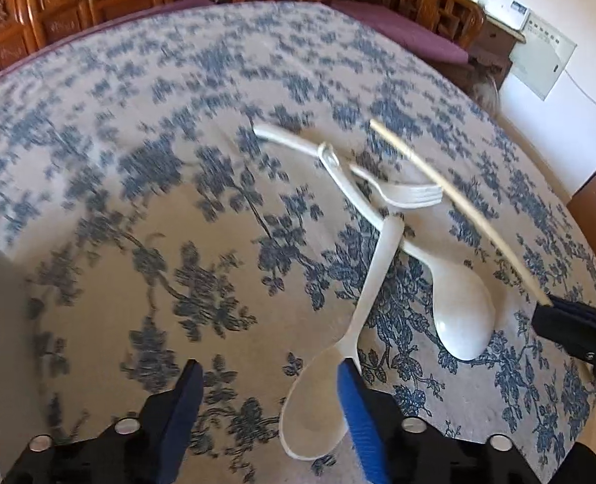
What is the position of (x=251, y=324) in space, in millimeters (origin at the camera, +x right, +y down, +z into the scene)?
(-24, 42, 154)

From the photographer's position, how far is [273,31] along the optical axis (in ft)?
1.276

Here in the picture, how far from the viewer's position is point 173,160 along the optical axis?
21.0 cm

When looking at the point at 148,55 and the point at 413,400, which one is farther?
the point at 148,55

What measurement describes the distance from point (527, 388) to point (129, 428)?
23.3 cm

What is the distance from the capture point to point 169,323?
14.7 centimetres

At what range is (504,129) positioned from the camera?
138.9cm

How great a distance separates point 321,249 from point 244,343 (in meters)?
0.072

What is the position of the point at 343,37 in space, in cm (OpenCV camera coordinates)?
(7.8, -32.9, 41.3)

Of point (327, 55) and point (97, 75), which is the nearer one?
point (97, 75)

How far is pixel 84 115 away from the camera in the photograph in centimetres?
23.7

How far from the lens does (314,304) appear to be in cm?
16.5

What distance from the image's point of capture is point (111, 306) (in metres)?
0.146

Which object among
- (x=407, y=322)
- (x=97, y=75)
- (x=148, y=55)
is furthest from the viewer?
(x=148, y=55)

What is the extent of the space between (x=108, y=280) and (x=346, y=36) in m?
0.489

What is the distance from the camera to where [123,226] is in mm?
175

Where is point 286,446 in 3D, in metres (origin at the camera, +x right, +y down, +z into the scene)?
(-0.003, 0.083, 0.107)

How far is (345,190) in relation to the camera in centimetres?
21.0

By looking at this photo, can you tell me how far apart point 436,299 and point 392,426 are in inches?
4.14

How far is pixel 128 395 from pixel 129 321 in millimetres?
40

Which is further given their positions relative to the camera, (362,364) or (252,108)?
(252,108)

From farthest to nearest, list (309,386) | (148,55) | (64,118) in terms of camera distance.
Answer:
(148,55)
(64,118)
(309,386)

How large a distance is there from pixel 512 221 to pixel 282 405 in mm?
253
